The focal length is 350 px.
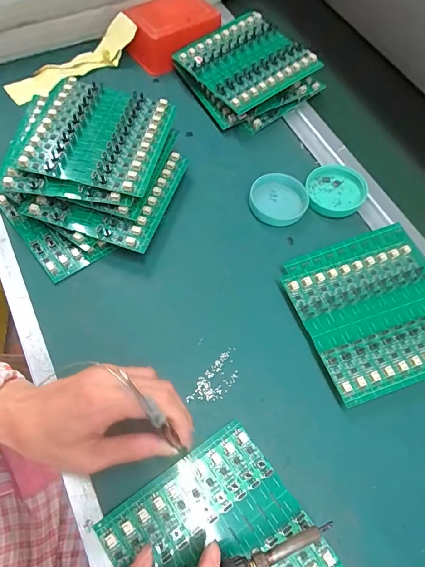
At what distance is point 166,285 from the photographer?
14.08 inches

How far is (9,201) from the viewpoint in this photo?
371 millimetres

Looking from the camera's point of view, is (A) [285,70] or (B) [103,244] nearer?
(B) [103,244]

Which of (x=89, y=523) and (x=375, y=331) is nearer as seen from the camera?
(x=89, y=523)

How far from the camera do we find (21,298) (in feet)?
1.076

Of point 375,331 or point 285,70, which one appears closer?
point 375,331

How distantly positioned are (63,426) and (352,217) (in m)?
0.366

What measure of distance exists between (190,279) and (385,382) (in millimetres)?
204

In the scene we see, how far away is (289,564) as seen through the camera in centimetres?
24.8

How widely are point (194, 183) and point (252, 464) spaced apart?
30.7 cm

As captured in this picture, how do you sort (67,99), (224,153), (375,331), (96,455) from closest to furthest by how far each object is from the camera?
1. (96,455)
2. (375,331)
3. (67,99)
4. (224,153)

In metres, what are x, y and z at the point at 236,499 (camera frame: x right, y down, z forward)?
(0.018, 0.172, 0.263)

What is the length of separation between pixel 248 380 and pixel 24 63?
525mm

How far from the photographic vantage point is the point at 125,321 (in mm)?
327

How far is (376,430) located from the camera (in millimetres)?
307

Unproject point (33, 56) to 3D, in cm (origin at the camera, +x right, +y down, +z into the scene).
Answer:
(-25.2, -31.0, 50.7)

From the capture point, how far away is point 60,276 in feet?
1.122

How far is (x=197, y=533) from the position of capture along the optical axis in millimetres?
248

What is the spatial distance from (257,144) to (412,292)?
10.18 inches

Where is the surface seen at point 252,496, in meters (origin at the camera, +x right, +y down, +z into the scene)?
(0.031, 0.172, 0.268)

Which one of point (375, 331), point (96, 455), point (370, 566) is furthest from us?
point (375, 331)

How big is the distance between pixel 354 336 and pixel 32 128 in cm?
38.1

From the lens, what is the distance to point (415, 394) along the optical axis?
32.8cm
